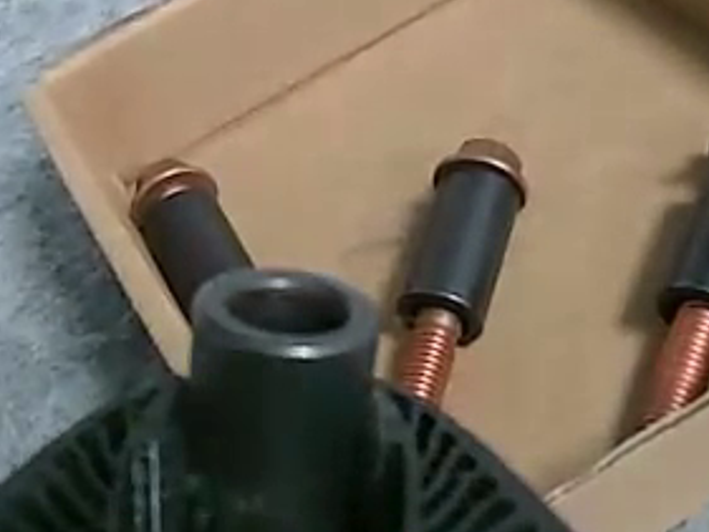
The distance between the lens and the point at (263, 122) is 0.278 m.
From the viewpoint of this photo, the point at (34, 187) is 0.286 m away.
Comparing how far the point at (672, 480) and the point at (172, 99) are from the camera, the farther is the point at (172, 99).
